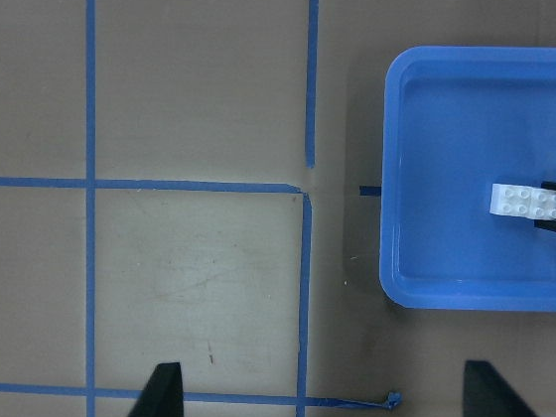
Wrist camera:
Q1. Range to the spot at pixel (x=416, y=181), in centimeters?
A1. approx. 49.4 cm

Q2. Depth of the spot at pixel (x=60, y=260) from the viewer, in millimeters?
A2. approx. 527 mm

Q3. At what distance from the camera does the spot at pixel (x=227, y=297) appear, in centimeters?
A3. approx. 51.9 cm

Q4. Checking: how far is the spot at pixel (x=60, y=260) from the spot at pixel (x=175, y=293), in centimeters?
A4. approx. 13.6 cm

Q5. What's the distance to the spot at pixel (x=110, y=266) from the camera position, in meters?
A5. approx. 0.524 m

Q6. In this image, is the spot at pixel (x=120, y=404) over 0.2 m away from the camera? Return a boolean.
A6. true

